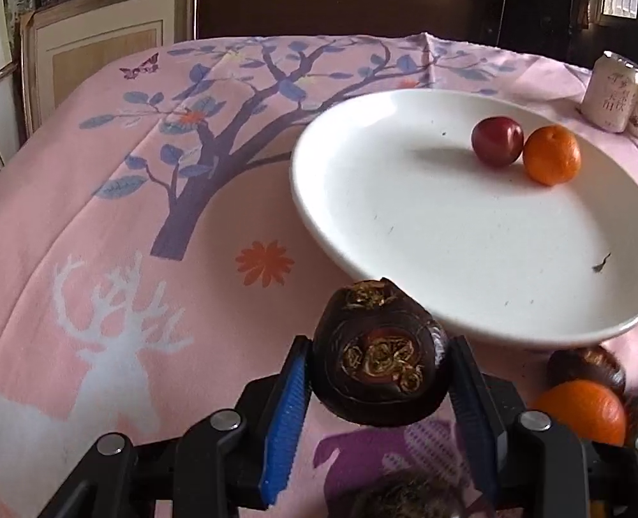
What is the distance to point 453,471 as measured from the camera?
0.139 metres

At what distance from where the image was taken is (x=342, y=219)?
0.734 ft

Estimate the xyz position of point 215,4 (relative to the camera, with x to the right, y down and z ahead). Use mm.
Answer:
(-317, -703, 909)

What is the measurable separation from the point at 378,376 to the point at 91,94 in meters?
0.480

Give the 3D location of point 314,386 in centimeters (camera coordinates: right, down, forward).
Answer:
(-0.2, 3.7, 11.0)

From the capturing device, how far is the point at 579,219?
0.763 ft

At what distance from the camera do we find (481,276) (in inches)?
7.84

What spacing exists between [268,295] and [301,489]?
0.322 feet

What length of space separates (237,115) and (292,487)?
11.85 inches

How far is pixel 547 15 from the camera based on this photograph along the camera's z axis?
0.800 meters

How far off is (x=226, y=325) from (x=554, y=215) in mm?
223

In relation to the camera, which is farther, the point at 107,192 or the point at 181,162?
the point at 181,162

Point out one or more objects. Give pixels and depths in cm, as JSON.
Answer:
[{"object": "dark brown fruit", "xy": [378, 370], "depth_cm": 10.0}]

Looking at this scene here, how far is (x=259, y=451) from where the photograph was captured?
0.072m

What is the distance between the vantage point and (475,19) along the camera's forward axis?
90.8 cm

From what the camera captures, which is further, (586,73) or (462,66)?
(586,73)

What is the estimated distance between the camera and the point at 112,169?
11.06 inches

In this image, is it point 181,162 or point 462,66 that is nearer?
point 181,162
